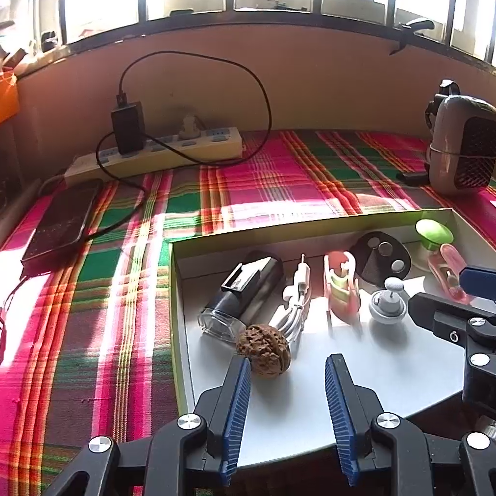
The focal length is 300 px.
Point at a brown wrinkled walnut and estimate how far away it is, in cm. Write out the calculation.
Position in the image: (262, 344)
Opposite edges: (247, 328), (283, 371)
Apparent size = √((283 − 247)² + (371 − 328)²) = 56 px
Physical size ≈ 3.0 cm
Depth = focal length × physical size ÷ apparent size = 300 × 3.0 ÷ 56 = 16.1 cm
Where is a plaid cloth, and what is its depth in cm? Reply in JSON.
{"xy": [86, 366], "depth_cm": 16.0}
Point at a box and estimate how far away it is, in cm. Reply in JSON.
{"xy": [412, 368], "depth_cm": 17.1}
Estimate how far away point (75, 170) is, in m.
0.323
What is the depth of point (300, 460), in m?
0.106
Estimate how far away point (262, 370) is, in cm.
15.1
